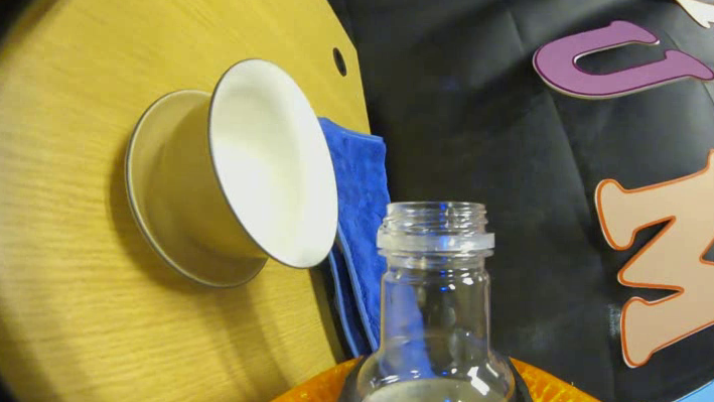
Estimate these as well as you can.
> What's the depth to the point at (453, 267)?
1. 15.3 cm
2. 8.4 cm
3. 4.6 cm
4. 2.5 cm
2. 8.4 cm
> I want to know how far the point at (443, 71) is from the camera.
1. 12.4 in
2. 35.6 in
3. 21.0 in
3. 21.0 in
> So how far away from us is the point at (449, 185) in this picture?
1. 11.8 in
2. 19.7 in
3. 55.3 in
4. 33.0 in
2. 19.7 in
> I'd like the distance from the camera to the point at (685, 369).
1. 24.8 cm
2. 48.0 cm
1. 24.8 cm
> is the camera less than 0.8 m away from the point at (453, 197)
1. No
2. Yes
2. Yes
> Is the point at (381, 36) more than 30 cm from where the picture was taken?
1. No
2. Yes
2. Yes
